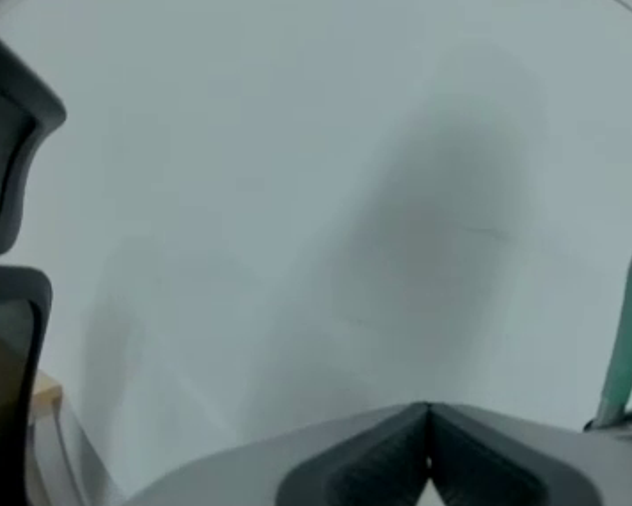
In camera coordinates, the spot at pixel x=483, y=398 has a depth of 32 cm.
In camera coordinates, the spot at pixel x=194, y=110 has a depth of 43 cm.
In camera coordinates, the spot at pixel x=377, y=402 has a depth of 35 cm.
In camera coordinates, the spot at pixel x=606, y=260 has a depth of 29 cm.
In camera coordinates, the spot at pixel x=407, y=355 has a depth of 35 cm.
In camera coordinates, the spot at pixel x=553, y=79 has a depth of 34 cm.
